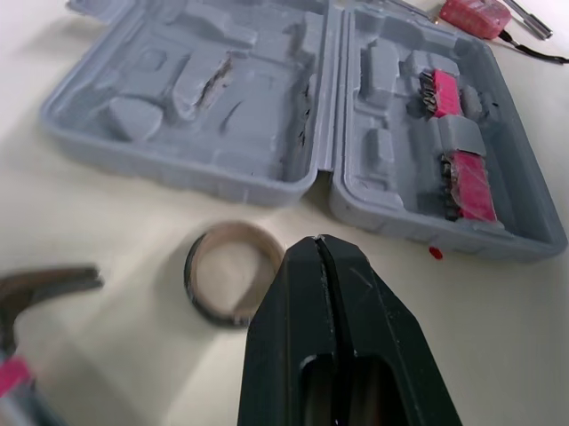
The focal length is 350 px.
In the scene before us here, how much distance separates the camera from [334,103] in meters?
0.196

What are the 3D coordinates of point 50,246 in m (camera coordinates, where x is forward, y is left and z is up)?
(0.134, 0.092, -0.013)

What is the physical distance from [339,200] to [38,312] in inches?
4.92

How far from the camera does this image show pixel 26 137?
15.8 centimetres

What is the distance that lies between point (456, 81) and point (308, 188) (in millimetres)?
165

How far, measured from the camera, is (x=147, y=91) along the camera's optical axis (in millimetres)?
190

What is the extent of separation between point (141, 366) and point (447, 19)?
0.387 meters

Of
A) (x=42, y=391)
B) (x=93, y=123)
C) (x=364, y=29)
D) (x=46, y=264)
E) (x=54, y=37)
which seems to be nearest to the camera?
(x=42, y=391)

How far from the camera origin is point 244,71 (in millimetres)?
218

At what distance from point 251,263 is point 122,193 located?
0.065 metres

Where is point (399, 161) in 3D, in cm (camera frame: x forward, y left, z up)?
(19.5, -6.3, 2.9)

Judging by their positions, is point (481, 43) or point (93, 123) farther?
point (481, 43)

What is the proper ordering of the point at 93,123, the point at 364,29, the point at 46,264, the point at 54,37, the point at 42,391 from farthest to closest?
the point at 364,29, the point at 54,37, the point at 93,123, the point at 46,264, the point at 42,391

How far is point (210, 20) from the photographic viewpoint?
9.06 inches

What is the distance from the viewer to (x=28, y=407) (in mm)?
103

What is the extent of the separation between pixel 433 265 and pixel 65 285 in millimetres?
156

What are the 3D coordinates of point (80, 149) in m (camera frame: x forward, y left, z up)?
(0.153, 0.092, 0.028)

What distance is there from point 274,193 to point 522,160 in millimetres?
156

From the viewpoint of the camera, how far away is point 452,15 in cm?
33.4

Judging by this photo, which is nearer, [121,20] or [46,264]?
[46,264]

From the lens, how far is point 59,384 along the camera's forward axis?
10.9 cm

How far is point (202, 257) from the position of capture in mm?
143

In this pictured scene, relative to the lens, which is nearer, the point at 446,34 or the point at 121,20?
the point at 121,20
